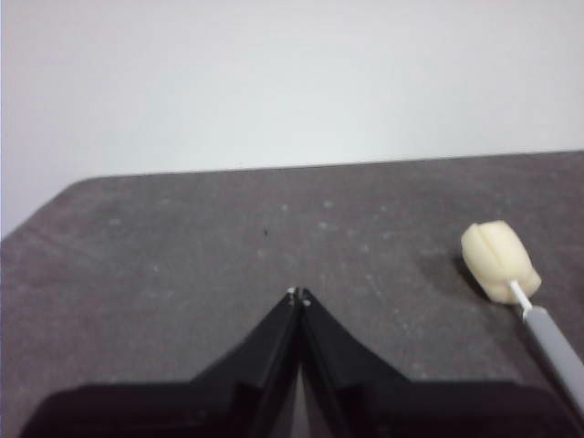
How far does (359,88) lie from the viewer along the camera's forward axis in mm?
722

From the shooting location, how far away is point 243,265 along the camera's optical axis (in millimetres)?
461

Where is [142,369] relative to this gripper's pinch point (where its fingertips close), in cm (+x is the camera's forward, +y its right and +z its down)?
(19.0, -12.1, 8.9)

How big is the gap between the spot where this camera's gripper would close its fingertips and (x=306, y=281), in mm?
296

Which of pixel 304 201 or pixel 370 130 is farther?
pixel 370 130

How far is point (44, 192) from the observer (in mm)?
775

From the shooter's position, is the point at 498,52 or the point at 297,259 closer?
the point at 297,259

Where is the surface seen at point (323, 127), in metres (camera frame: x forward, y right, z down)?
(0.748, 0.044, -0.167)

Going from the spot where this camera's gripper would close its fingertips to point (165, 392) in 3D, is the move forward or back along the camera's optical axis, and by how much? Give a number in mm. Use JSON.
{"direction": "back", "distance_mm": 77}

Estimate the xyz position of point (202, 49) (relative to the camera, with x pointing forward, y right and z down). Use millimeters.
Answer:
(685, -159, -280)

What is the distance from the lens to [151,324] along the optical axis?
0.373m

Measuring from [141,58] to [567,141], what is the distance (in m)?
0.783

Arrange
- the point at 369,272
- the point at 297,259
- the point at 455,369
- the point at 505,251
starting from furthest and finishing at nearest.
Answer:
the point at 297,259, the point at 369,272, the point at 505,251, the point at 455,369

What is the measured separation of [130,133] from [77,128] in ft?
0.294

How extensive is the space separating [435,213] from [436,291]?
19.1cm

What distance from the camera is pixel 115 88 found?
70.3 centimetres

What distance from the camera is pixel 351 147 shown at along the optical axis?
2.517 ft

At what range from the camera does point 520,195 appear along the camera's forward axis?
2.027ft

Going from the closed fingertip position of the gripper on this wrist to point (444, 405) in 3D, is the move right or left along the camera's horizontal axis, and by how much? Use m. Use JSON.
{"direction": "right", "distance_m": 0.019}

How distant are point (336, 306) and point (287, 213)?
0.751 feet

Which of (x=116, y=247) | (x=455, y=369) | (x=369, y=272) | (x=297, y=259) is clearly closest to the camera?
(x=455, y=369)

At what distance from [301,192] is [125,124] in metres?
0.339

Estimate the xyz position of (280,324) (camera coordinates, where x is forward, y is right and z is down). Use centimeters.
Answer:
(10.4, -0.5, 2.6)

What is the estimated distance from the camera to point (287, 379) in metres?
0.107

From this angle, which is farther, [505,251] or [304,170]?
[304,170]

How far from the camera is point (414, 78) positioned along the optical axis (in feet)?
2.362
